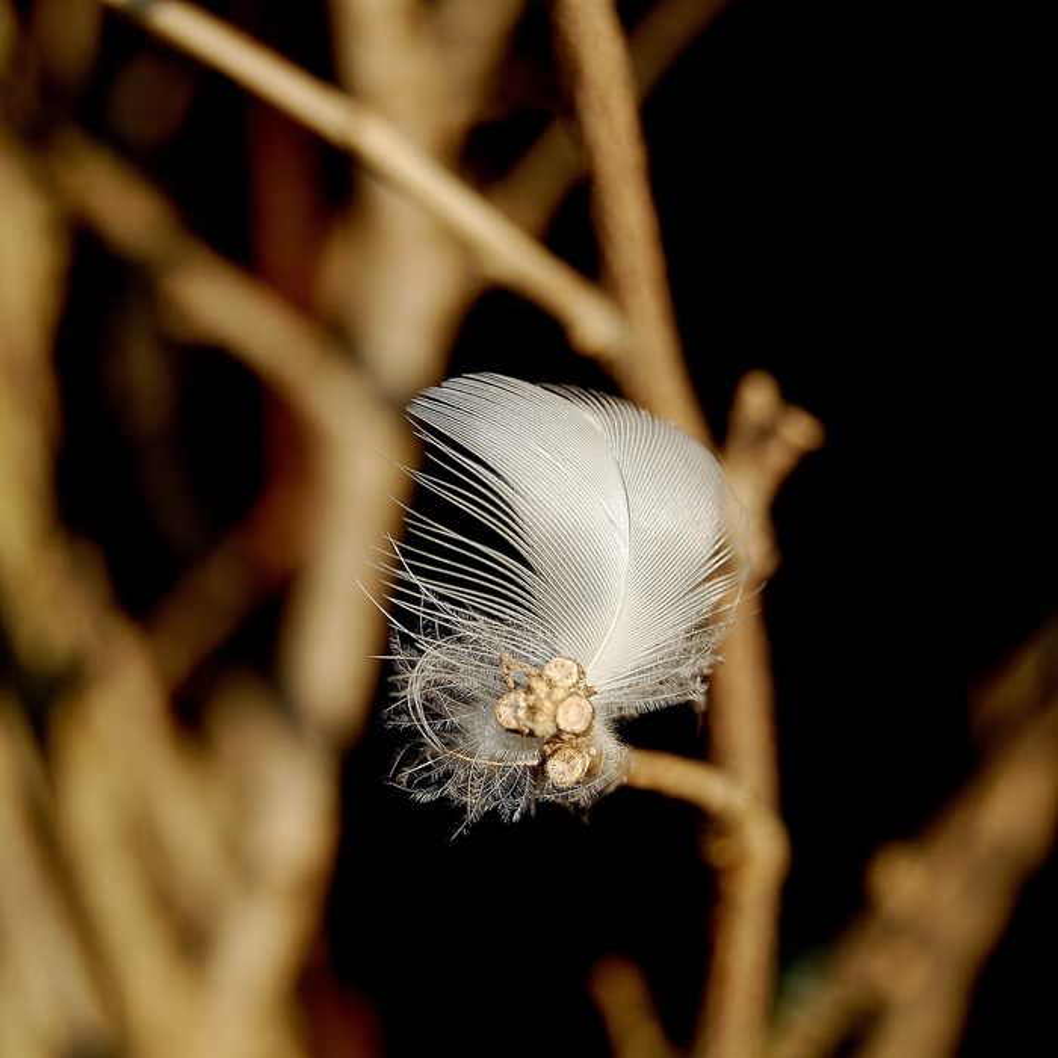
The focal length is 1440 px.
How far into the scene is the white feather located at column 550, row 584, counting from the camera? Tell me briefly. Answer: Depth: 12.0 cm.
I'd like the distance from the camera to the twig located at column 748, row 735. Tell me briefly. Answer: About 14.7 cm.
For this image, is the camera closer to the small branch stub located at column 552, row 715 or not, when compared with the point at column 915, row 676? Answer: yes
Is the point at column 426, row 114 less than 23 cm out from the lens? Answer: yes
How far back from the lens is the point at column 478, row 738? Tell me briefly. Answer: It's about 12.1 cm away.
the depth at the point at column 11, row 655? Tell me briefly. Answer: Roughly 17.9 cm from the viewpoint.
